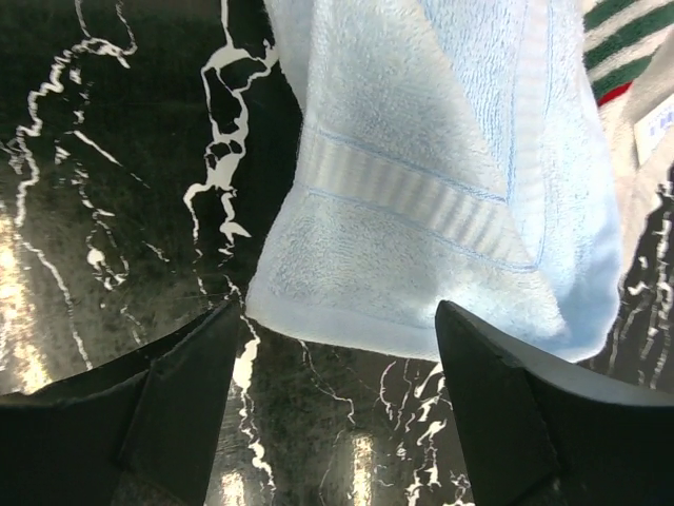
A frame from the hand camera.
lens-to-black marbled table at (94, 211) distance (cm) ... 16.5
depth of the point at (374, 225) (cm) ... 14.7
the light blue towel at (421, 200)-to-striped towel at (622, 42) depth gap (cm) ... 4.4
